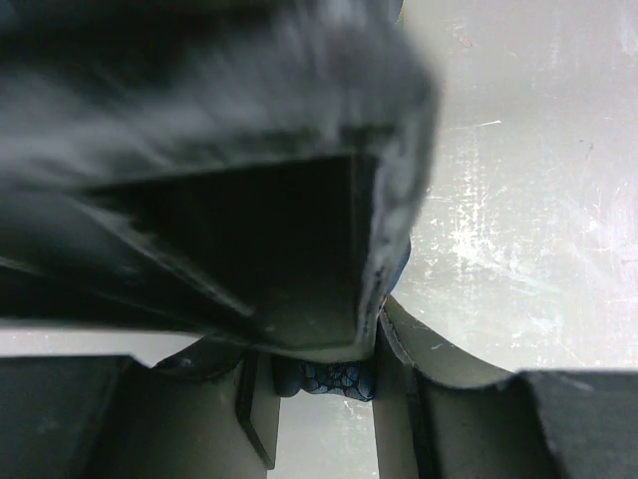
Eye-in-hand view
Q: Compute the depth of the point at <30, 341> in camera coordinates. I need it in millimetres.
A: Around 164 millimetres.
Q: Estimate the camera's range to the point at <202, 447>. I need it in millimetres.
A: Around 60 millimetres.
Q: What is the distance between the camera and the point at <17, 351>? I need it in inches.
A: Around 6.5 inches.
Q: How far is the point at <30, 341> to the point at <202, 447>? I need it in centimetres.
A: Around 14.8 centimetres.
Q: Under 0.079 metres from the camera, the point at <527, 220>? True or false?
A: False.
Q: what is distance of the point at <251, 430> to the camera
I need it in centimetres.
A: Around 8.2 centimetres.
